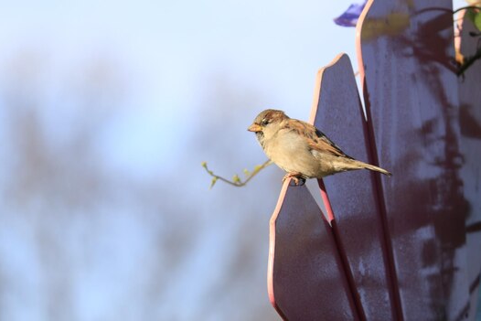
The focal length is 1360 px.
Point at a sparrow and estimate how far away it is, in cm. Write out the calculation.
Pixel: (303, 147)
Opposite edges: (251, 125), (390, 175)
Size in the image = sqrt((390 - 251)^2 + (175 - 125)^2) = 148 px
True size: about 14.0 cm
Depth = focal length * true size / size in the image = 1360 * 14.0 / 148 = 128.6 cm
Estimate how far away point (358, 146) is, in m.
1.363
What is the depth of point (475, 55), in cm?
159.7
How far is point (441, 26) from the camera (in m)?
1.519
